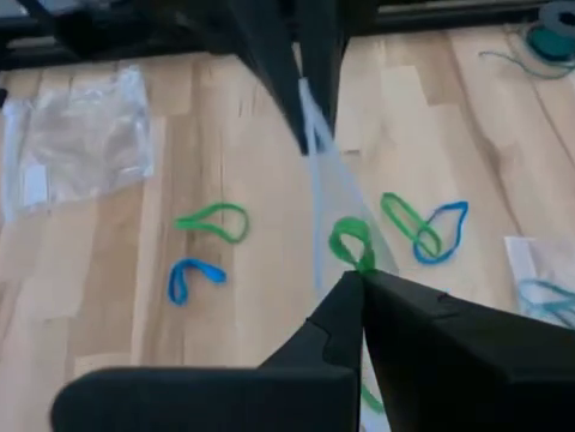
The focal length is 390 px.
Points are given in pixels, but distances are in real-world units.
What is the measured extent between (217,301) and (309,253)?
9.0 centimetres

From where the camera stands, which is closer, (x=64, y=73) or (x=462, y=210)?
(x=462, y=210)

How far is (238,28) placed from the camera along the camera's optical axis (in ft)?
0.382

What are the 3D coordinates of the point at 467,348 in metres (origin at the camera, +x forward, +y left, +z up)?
(0.051, -0.025, -0.018)

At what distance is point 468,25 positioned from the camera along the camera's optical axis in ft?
1.545

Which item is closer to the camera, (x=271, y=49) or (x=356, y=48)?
(x=271, y=49)

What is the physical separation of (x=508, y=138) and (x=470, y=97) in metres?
0.066

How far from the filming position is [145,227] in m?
0.380

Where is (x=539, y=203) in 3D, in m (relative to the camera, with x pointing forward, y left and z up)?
(0.354, -0.246, 0.012)

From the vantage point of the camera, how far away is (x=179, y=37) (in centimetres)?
46.9

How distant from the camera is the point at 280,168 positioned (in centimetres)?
39.7

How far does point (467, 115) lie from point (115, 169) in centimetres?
37.8

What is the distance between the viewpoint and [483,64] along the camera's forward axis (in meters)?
0.444

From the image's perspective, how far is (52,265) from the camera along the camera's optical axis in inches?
14.55

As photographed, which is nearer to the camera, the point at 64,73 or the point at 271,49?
the point at 271,49

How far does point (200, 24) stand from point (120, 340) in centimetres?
27.6

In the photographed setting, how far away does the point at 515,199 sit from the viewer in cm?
35.9
